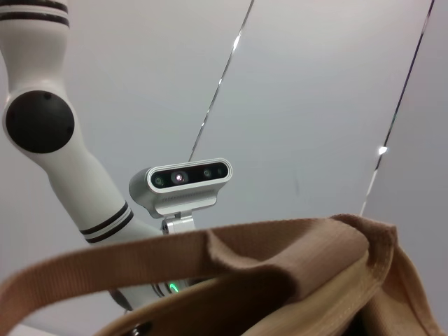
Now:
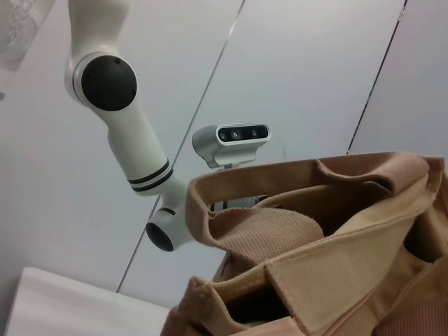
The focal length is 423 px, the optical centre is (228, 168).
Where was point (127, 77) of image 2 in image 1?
[61, 113]
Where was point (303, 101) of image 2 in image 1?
[316, 128]
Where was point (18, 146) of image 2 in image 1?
[3, 192]
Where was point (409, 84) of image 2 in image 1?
[438, 102]
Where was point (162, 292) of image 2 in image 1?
out of view
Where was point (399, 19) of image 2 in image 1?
[423, 32]
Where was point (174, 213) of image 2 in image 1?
hidden
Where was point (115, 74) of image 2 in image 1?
[44, 111]
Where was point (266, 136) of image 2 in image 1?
[224, 175]
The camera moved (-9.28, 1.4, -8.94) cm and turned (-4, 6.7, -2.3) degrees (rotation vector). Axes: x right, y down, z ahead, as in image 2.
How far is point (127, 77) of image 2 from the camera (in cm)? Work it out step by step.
In image 1: (61, 113)
Lens distortion: small
With the camera's turn undone = (61, 113) rotated by (4, -6.7, 2.3) degrees = (1, 70)
Shift in x = 1 - 127 = -126 px
Pixels from centre = 1 - 228 = -227 px
Depth = (focal length × move right - pixels from centre × move ahead) / shift = (423 × (-9.28) - (-227) × (-8.94)) / (-126) = (-3925.44 - 2029.38) / (-126) = -5954.82 / (-126) = 47.3 cm
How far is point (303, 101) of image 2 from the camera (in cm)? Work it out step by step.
In image 1: (316, 128)
Lens distortion: small
With the camera's turn undone = (316, 128) rotated by (4, -6.7, 2.3) degrees = (268, 101)
Shift in x = 268 - 303 = -35 px
Pixels from centre = 268 - 228 = 40 px
Depth = (focal length × move right - pixels from centre × move ahead) / shift = (423 × (-9.28) - 40 × (-8.94)) / (-35) = (-3925.44 - (-357.6)) / (-35) = -3567.84 / (-35) = 101.9 cm
